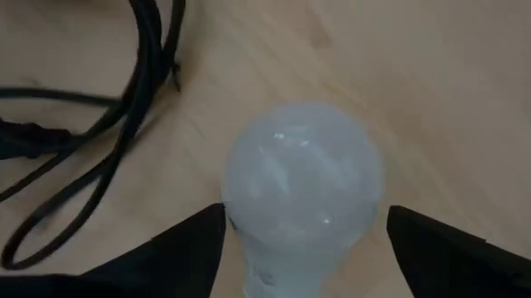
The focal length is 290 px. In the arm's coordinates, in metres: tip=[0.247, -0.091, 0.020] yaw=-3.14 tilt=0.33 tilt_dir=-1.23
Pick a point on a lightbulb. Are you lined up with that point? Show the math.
Lightbulb: pixel (298, 202)
Spot straight below the gripper: (307, 212)
Gap right in the picture ≈ -0.003 m
Gap up in the picture ≈ 0.004 m
Picture right, in the arm's axes = (cos(yaw), sin(yaw)) = (cos(-3.14), sin(-3.14)) = (-1.000, -0.002)
Picture up, in the arm's axes = (-sin(yaw), cos(yaw)) = (0.002, -1.000)
Move = gap right × picture right + gap up × picture up = -0.003 × (-1.000, -0.002) + 0.004 × (0.002, -1.000) = (0.003, -0.004) m
New position = tip + move = (0.247, -0.091) + (0.003, -0.004) = (0.250, -0.095) m
Length of the move = √(0.003² + (-0.004)²) = 0.005 m
Lined up (within 0.02 m)? 0.005 < 0.02, so yes
